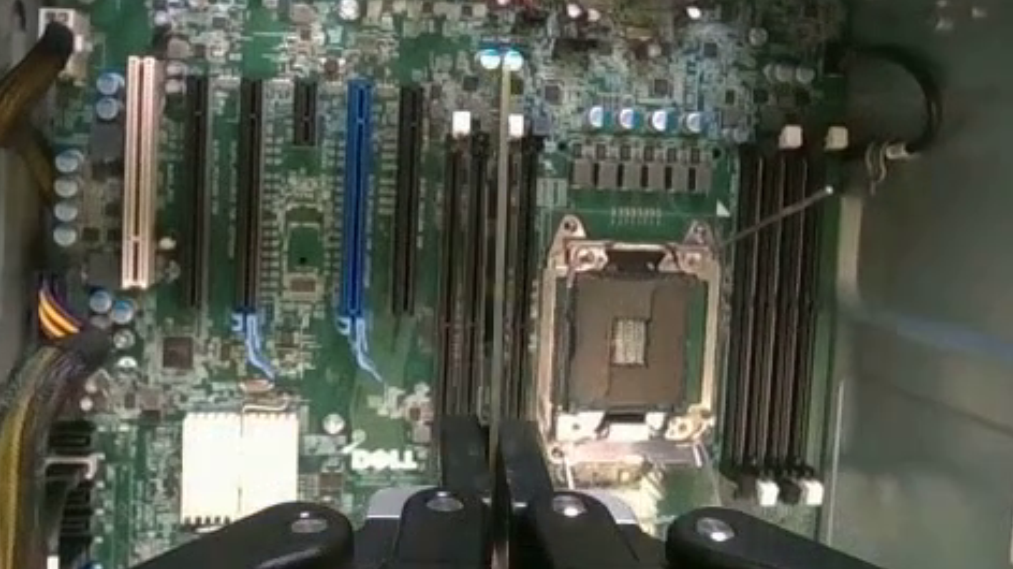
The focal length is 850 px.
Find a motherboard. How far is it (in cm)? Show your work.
Pixel: (361, 209)
Edges: (55, 268), (731, 252)
Span in the image = sqrt((731 - 55)**2 + (268 - 252)**2) = 676 px
Physical span ~ 27.5 cm
Distance = focal length * physical span / span in the image = 850 * 27.5 / 676 = 34.6 cm
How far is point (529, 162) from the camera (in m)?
0.340
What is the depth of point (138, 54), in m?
0.325
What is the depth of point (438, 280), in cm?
34.3
